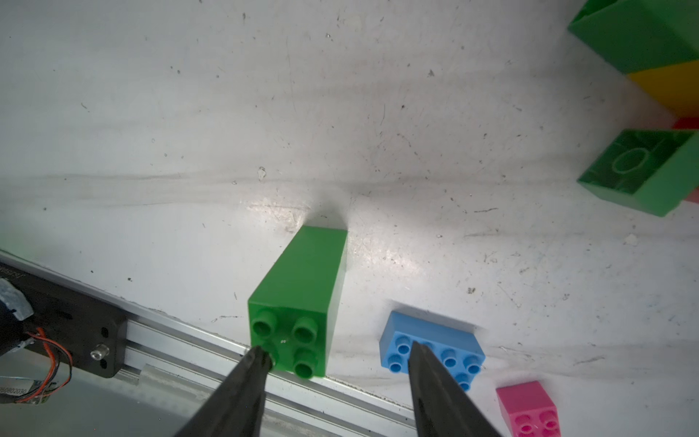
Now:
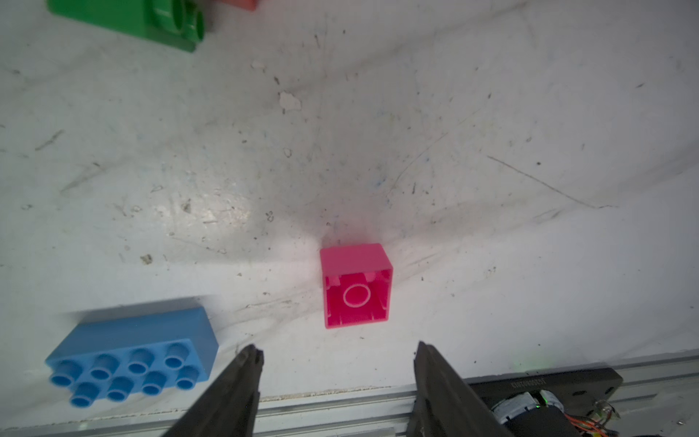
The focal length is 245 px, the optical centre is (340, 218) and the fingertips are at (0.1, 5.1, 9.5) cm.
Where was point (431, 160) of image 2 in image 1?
out of view
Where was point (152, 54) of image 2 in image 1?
[577, 191]
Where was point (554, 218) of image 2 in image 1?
out of view
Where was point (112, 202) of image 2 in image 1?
[484, 252]
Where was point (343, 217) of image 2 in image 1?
[610, 316]
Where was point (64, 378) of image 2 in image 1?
[407, 348]
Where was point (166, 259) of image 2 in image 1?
[481, 295]
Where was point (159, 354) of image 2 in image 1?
[460, 358]
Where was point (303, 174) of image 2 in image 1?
[606, 281]
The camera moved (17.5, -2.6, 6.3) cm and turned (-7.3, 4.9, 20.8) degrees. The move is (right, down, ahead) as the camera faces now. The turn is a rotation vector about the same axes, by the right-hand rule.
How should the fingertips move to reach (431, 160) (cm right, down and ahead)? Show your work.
In image 1: out of view, so can't triangulate
Estimated depth ≈ 11.6 cm
Right of the camera = (x - centre x) · depth / focal length = (431 - 340) · 11.6 / 245 = 4.3 cm
Down from the camera = (y - centre y) · depth / focal length = (160 - 218) · 11.6 / 245 = -2.7 cm
Offset = (right, down, depth) - fingertips = (4.3, -2.7, 11.6) - (0.1, 5.1, 9.5) = (4.2, -7.8, 2.1) cm
Between the fingers? no
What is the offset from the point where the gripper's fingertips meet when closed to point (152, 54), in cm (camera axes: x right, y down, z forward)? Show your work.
In image 1: (577, 191)
Lens distortion: small
With the camera's turn undone = (577, 191) rotated by (7.3, -4.9, -20.8) degrees = (520, 85)
Disparity in x = 520 - 152 = 368 px
Pixels from centre = 520 - 340 = 180 px
Depth = (focal length · move right - pixels from centre · move ahead) / disparity = (245 · 17.5 - 180 · 6.3) / 368 = (4287.5 - 1134) / 368 = 3153.5 / 368 = 8.6 cm
Right of the camera ≈ -6.6 cm
Down from the camera ≈ -5.4 cm
Offset = (right, down, depth) - fingertips = (-6.6, -5.4, 8.6) - (0.1, 5.1, 9.5) = (-6.7, -10.5, -0.9) cm
Between the fingers? no
